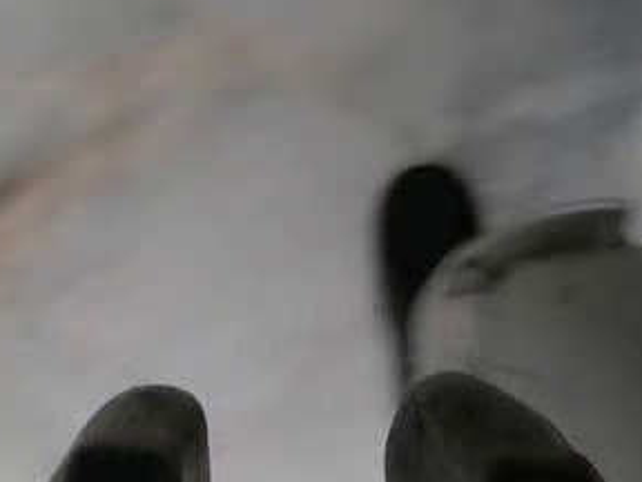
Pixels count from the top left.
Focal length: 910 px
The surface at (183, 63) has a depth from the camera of 24 in.
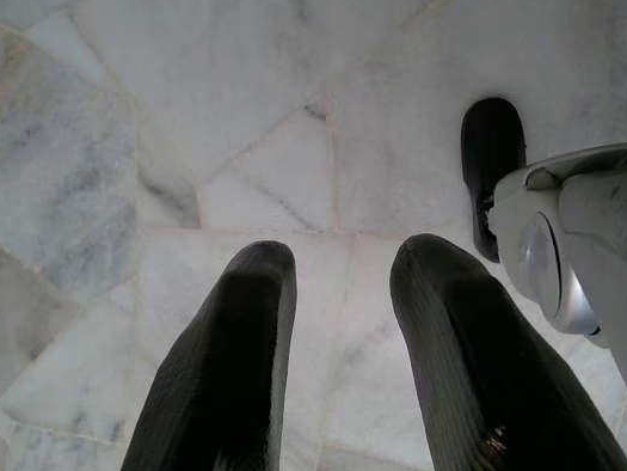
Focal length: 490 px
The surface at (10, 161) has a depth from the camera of 30 in.
